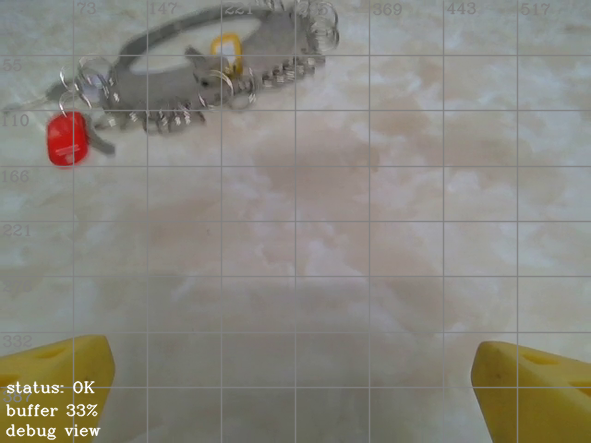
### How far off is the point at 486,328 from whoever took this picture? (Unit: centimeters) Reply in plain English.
Maybe 15.1 cm.

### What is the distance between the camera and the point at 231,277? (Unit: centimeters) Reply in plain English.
Its depth is about 16.9 cm.

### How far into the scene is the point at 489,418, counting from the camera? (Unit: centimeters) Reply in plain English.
It's roughly 8.7 cm from the lens.

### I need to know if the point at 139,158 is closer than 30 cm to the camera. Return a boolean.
true

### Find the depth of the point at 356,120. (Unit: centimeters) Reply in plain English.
Close to 22.7 cm.

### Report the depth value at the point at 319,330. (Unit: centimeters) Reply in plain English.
Close to 15.4 cm.

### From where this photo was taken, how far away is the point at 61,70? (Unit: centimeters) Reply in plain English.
Maybe 27.2 cm.

